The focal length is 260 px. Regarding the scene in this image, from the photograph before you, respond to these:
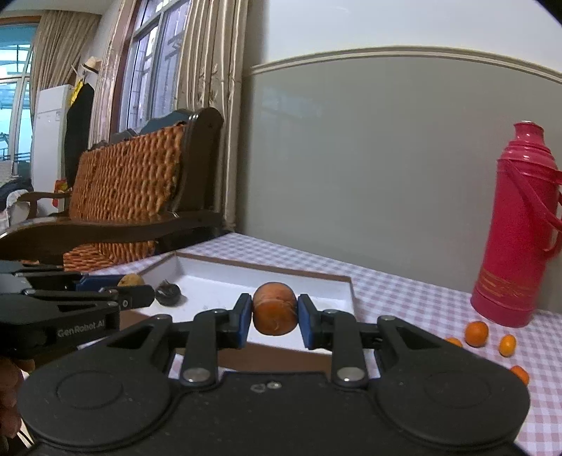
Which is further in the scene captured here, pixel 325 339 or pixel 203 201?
pixel 203 201

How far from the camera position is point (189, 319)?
1.136 ft

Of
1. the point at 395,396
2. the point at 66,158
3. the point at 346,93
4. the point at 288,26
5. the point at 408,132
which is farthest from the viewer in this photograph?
the point at 66,158

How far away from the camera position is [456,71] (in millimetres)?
404

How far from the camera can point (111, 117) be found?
5.086 feet

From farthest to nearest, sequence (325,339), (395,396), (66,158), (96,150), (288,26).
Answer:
(66,158) → (96,150) → (288,26) → (325,339) → (395,396)

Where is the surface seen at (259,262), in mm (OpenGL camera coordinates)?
(-37, -57, -595)

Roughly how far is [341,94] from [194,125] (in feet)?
1.400

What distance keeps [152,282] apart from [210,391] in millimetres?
402

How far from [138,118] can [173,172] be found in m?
1.435

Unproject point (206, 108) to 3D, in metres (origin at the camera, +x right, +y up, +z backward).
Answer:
(-0.211, 0.391, -0.712)

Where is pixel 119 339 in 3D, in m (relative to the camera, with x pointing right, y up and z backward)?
(-0.050, -0.033, -0.069)

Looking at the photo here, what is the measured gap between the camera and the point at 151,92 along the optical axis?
1.329m

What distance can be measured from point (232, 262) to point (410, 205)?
41.7cm

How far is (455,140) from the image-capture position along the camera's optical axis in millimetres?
452

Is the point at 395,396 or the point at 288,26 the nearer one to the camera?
the point at 395,396

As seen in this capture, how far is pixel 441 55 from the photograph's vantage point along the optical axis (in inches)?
16.22

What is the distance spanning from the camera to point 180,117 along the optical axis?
80.8 centimetres

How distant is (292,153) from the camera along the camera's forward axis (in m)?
0.717

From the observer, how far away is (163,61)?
129.7 centimetres

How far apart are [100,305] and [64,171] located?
2646 mm

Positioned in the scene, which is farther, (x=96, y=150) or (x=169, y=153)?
(x=96, y=150)

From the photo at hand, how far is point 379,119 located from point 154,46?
1587 millimetres
